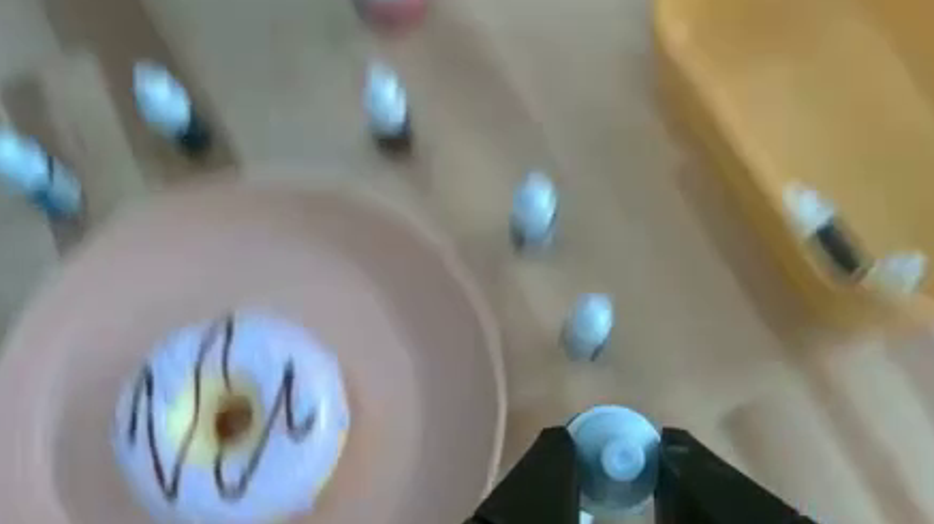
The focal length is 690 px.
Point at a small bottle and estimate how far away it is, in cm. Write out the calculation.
Location: (161, 93)
Edges: (134, 75), (208, 149)
Span in the image = √((208 - 134)² + (149 - 75)²) = 105 px
Real span ≈ 4.4 cm
Depth = focal length · real span / span in the image = 690 · 4.4 / 105 = 28.9 cm
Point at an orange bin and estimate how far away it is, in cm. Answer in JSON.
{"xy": [930, 114], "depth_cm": 34.0}
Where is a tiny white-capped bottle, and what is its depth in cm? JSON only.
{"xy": [588, 326], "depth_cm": 26.8}
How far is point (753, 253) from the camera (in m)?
0.322
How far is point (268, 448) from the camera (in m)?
0.250
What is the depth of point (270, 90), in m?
0.330
